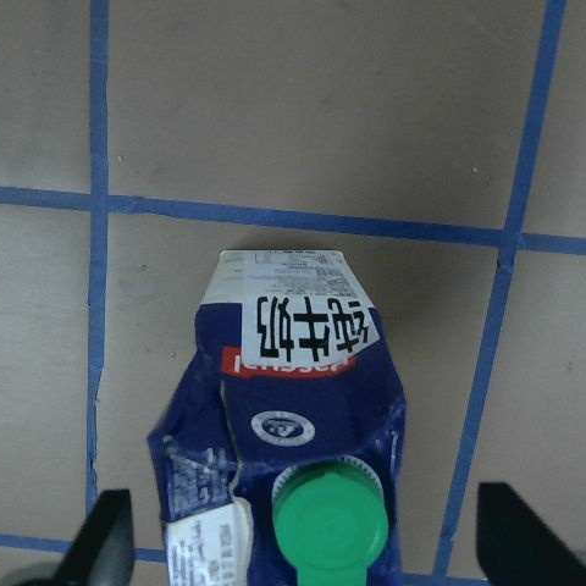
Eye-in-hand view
Distance between end-effector fingertips and the blue-and-white milk @ (293, 354) in cm? Number only. -> 5.3
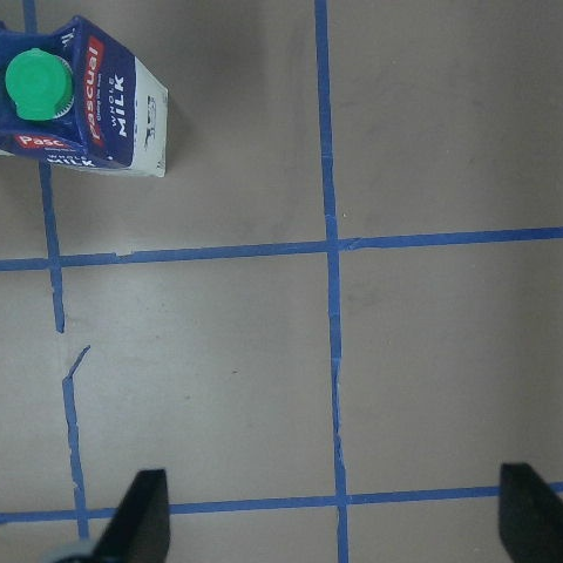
Distance between end-effector fingertips and the milk in cm? Number only. -> 22.8
